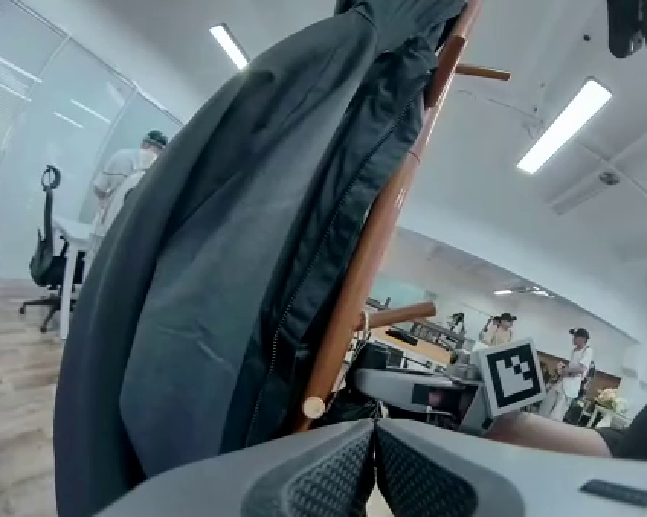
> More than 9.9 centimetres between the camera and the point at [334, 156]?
Yes
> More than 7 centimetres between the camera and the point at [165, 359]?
Yes
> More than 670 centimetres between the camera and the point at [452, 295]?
No
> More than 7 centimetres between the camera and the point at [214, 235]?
Yes
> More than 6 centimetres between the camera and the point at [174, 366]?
Yes
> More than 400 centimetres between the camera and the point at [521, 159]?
No
